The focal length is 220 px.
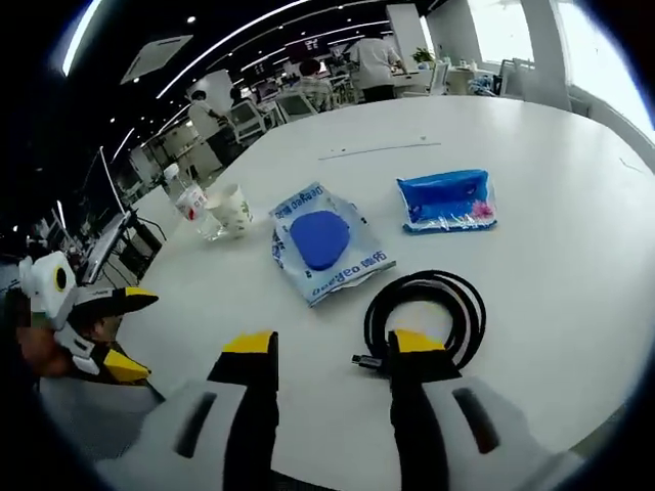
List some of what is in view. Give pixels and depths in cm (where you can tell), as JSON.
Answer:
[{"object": "cable", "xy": [376, 307]}, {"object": "bag", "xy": [322, 246], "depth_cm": 27.6}]

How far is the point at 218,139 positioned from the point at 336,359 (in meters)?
3.70

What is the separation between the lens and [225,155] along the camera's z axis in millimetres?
3135

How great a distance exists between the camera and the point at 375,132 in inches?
21.20

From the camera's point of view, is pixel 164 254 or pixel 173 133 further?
pixel 173 133

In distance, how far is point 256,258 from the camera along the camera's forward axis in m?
0.32

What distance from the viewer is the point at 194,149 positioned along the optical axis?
378.0 centimetres

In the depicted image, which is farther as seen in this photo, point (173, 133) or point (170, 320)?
point (173, 133)

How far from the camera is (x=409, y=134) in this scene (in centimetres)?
47.7

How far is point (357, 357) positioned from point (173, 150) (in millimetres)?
5840

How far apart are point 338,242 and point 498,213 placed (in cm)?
22.8

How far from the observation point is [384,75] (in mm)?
1857

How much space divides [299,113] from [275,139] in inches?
63.58

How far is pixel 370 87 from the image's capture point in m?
2.01

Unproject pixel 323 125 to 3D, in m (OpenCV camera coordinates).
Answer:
(-0.027, -0.446, 0.747)

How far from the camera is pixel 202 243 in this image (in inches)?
16.19

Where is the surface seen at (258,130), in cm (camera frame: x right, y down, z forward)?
(-97.2, -149.2, 252.0)

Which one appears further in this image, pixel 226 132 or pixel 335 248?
pixel 226 132
